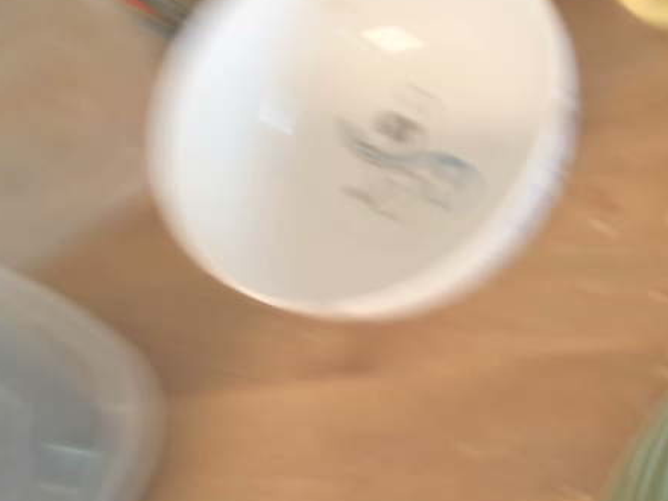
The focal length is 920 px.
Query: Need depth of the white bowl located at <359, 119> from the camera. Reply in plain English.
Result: 35.4 cm or so.
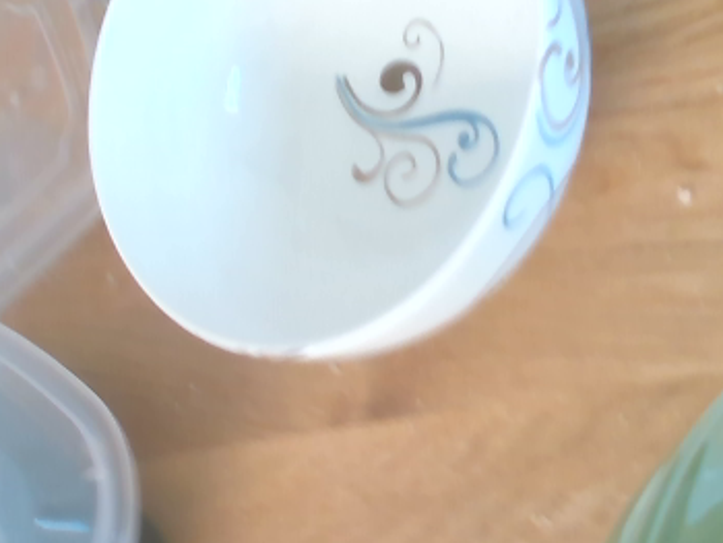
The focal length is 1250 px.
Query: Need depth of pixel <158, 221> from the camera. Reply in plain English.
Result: 33.7 cm or so.
